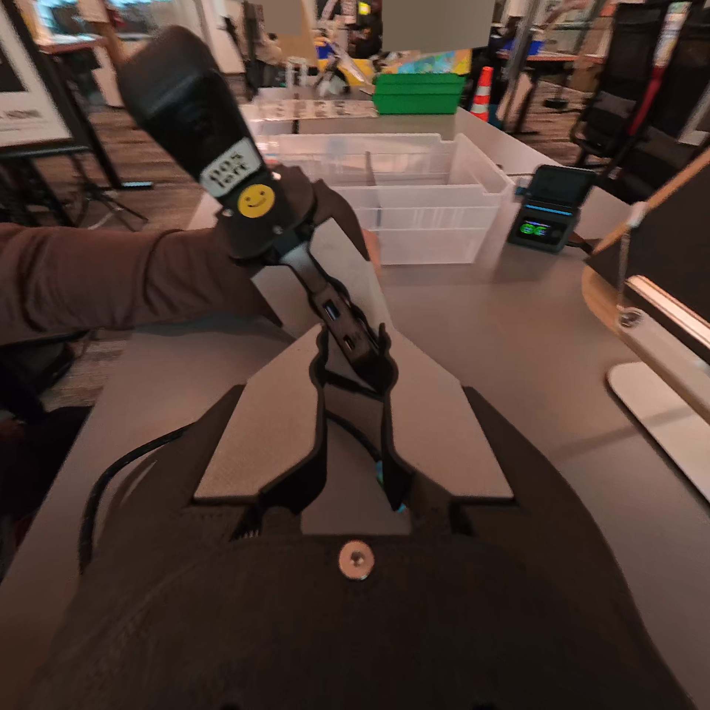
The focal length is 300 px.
Q1. Okay, how far behind the spot at (1, 479) does the spot at (155, 189) sit? In centimeters, please. Number only.
A1. 219.7

Q2. Report the depth value at the spot at (107, 187). In centimeters, please. Number only.
A2. 248.7

Q3. distance camera the spot at (110, 1)
In centimeters, please. Number only.
A3. 350.1

Q4. At what distance from the camera does the spot at (306, 308) appear? In centimeters, please. Number only.
A4. 17.9

Q5. How far is the spot at (696, 598) from where the picture was taken? In centimeters, please. Number only.
A5. 17.3

Q6. Estimate how far from the lens the spot at (695, 655) is. In centimeters, please. Number only.
A6. 15.7

